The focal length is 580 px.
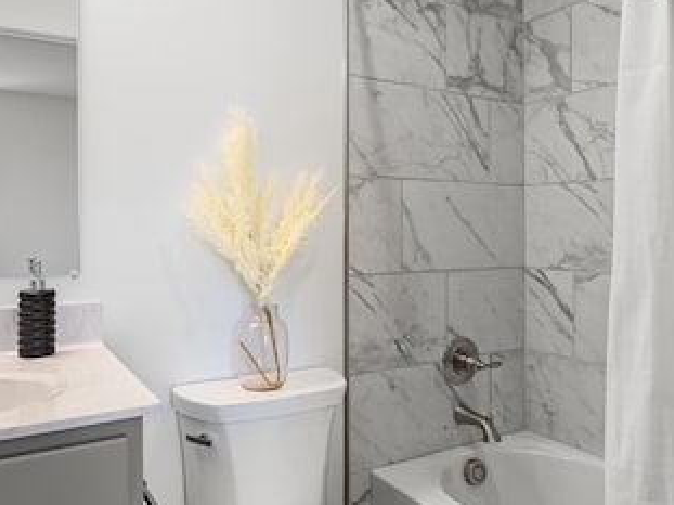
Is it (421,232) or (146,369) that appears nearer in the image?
(146,369)

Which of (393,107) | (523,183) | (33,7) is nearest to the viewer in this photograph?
(33,7)

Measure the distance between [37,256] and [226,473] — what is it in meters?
0.71

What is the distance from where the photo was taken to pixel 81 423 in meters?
0.95

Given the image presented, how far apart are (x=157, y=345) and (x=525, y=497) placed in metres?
1.42

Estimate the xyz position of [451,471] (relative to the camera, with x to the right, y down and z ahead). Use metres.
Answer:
(0.37, 0.72, 2.03)

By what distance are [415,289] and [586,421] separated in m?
0.76

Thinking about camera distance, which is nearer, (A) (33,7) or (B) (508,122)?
(A) (33,7)

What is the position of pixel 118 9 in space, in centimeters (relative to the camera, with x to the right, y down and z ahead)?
(-58, -64, 146)

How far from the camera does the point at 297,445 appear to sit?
1.54 metres

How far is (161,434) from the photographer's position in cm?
158

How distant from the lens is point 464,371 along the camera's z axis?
83.2 inches

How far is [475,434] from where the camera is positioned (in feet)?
7.20

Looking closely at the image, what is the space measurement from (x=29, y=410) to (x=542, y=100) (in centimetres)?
198

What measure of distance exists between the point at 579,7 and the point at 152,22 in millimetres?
1489

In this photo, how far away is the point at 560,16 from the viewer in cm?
213

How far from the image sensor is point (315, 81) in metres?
1.79

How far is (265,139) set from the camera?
67.1 inches

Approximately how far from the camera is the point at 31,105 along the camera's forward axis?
138cm

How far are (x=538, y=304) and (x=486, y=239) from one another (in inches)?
12.9

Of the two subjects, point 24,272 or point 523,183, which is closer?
point 24,272

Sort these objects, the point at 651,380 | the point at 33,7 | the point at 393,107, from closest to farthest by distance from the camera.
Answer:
the point at 651,380
the point at 33,7
the point at 393,107

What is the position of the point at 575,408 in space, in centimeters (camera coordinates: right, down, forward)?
(83, 54, 216)
